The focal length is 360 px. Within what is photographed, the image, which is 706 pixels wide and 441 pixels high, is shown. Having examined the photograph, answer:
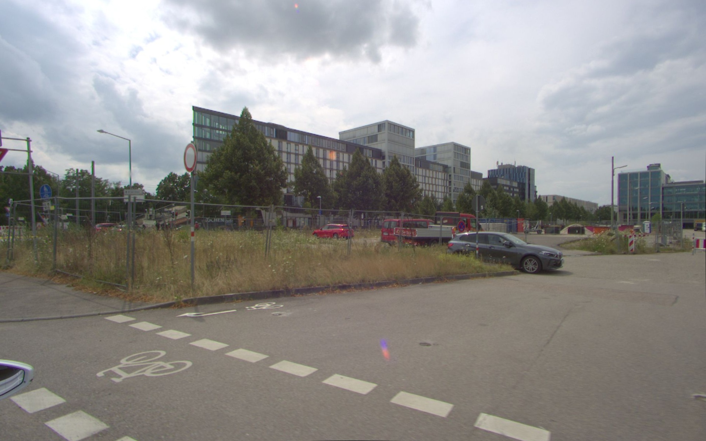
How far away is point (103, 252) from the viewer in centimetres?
820

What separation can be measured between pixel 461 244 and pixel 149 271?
950 cm

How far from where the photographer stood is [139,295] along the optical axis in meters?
7.04

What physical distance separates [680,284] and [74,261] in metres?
16.5

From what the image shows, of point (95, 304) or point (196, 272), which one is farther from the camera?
point (196, 272)

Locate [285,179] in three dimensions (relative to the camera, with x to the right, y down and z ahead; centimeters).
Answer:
(-813, -548, 4353)

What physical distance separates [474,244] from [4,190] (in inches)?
3090

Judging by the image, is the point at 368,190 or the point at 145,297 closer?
the point at 145,297

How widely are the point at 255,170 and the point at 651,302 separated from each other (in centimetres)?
3670

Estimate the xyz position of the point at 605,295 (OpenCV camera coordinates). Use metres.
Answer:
(6.24, 1.62, 8.93)

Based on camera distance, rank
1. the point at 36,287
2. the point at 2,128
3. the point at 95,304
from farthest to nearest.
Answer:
the point at 2,128 > the point at 36,287 > the point at 95,304

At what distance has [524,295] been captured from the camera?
8843 millimetres

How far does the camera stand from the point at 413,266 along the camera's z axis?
1066 centimetres

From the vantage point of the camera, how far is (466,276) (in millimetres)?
11269

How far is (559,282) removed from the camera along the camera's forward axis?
36.7ft

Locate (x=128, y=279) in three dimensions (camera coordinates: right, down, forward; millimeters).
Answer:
(-4491, 1003, 7194)

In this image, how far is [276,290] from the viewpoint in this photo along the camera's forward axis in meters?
7.83

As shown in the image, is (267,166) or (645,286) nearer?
(645,286)

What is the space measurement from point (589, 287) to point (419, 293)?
17.1 ft

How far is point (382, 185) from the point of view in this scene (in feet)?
185

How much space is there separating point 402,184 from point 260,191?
1059 inches

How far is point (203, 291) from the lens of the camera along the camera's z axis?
7309 millimetres

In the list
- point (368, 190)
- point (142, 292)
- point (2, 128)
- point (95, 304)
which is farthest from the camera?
point (368, 190)
